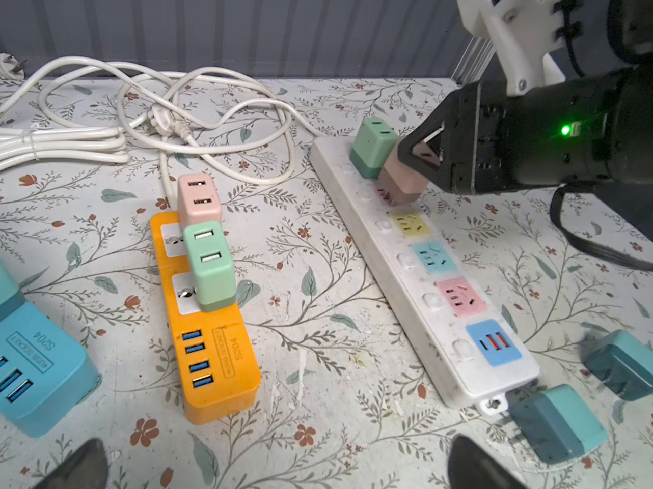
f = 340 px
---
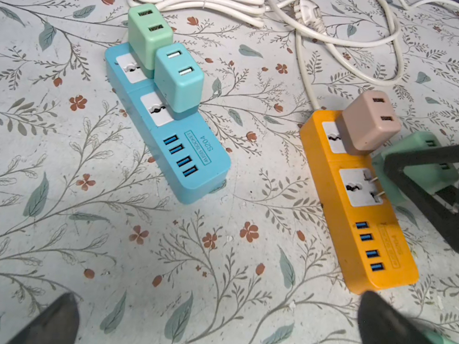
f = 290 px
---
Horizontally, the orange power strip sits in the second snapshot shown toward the right.
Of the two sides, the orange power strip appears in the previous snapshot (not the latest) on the left.
